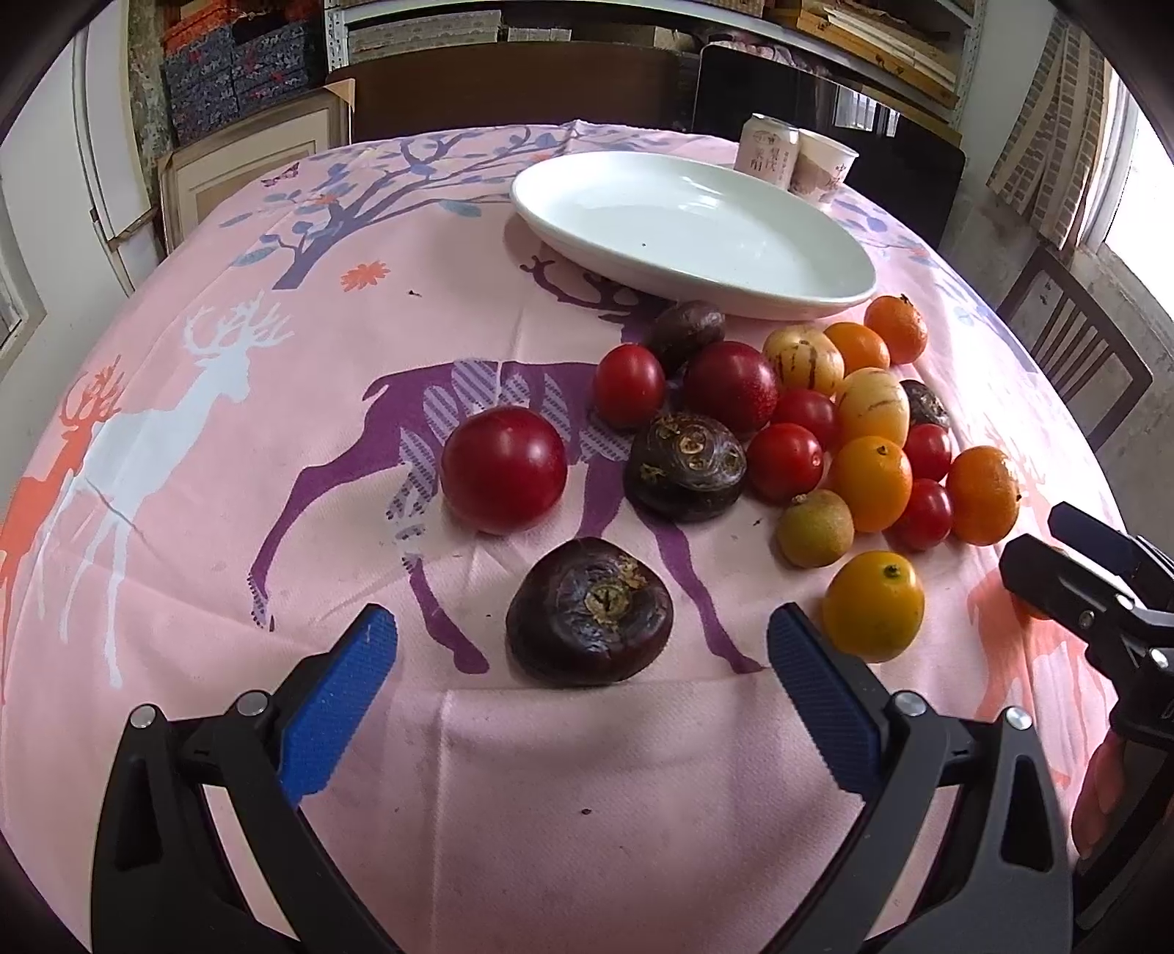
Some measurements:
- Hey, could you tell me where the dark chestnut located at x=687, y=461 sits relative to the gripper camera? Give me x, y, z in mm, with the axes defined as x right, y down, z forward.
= (35, -7, 147)
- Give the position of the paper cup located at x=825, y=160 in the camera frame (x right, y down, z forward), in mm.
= (261, -344, 336)
